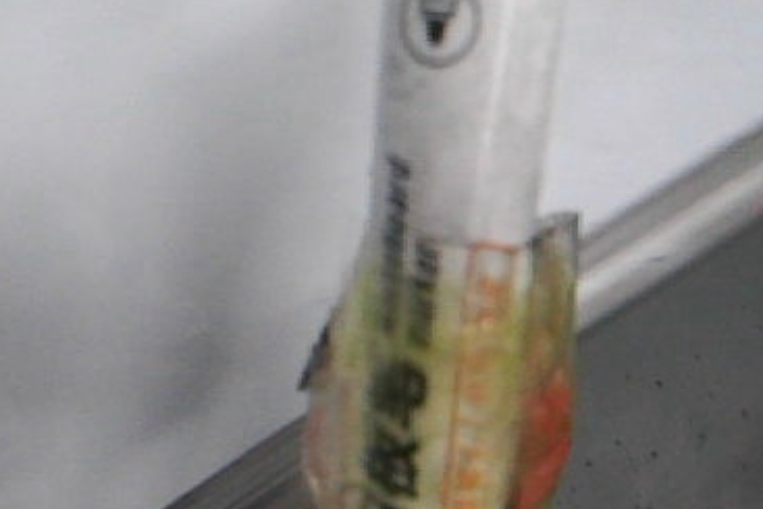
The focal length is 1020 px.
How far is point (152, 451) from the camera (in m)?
0.176
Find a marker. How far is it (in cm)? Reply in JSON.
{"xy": [439, 408], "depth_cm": 9.0}
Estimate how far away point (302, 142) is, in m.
0.156
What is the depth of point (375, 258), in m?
0.088
